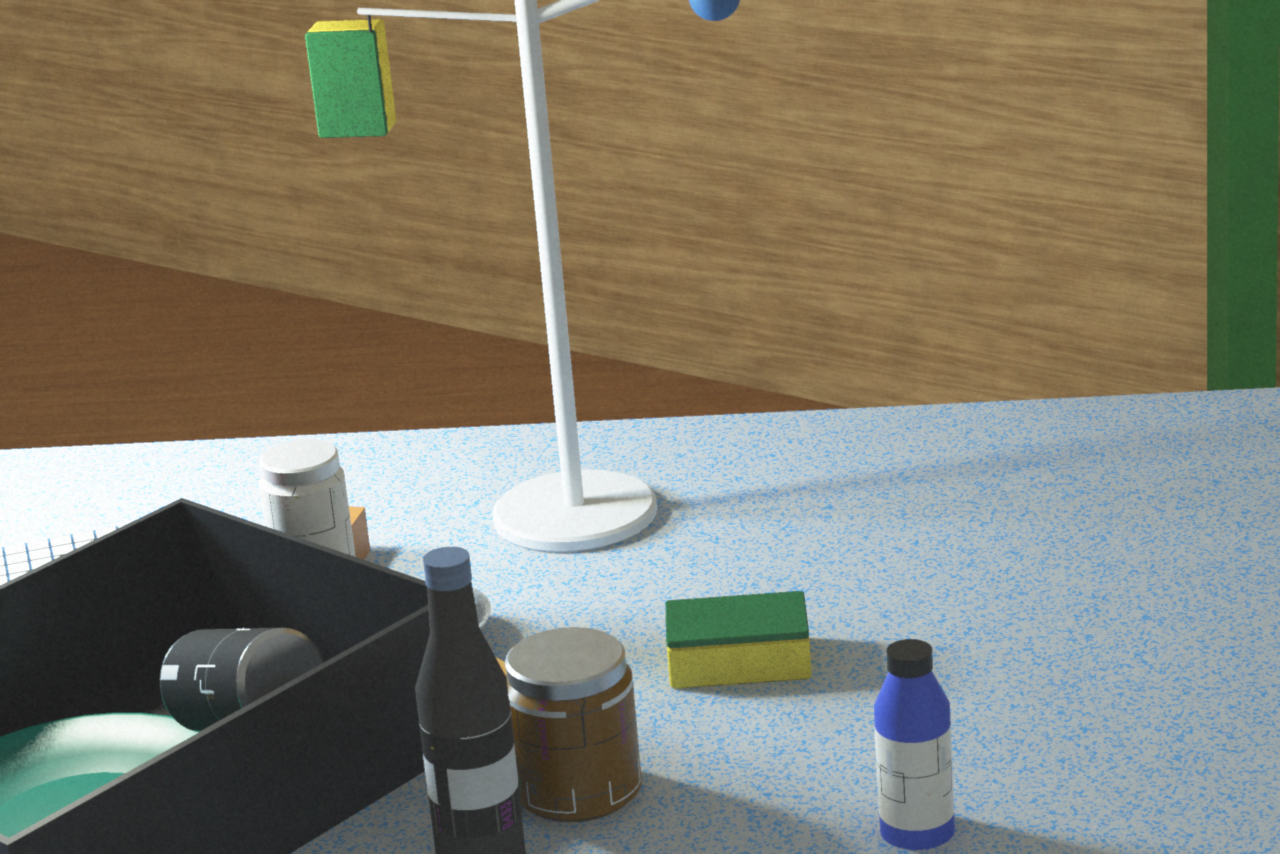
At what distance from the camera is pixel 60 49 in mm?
5486

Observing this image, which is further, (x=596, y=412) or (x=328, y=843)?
(x=596, y=412)

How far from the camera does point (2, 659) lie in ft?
6.990

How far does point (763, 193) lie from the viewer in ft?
15.135

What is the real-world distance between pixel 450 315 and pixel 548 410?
452mm

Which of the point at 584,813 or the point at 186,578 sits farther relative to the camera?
the point at 186,578

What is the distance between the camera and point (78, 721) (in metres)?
2.119

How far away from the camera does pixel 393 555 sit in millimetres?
2392

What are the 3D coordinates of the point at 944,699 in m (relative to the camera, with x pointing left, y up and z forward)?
(-0.199, -0.178, 1.895)

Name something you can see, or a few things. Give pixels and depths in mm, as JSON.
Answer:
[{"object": "bottle", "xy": [913, 751], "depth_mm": 1889}, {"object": "sponge", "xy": [737, 639], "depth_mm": 2129}]

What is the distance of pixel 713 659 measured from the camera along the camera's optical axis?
2.135 meters

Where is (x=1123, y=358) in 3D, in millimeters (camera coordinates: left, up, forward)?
(-721, 102, 4325)

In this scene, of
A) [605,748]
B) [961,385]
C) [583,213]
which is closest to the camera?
[605,748]

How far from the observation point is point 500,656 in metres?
2.215

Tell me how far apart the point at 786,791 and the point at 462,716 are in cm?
26.3

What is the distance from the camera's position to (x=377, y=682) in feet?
6.585

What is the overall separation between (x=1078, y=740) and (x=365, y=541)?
65.5 centimetres

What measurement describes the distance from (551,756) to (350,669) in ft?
0.496
